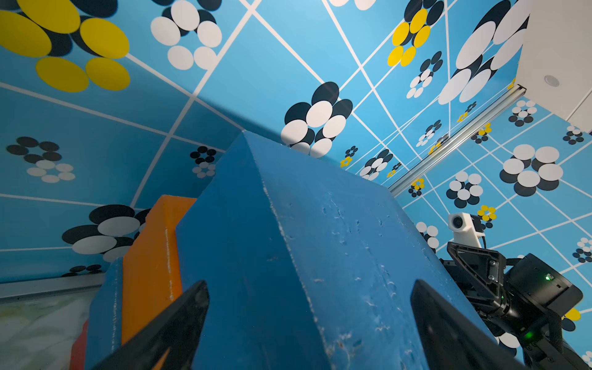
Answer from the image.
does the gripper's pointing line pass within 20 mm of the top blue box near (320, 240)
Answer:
Yes
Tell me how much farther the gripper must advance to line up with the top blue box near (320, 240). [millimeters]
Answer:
Roughly 35 mm ahead of the tips.
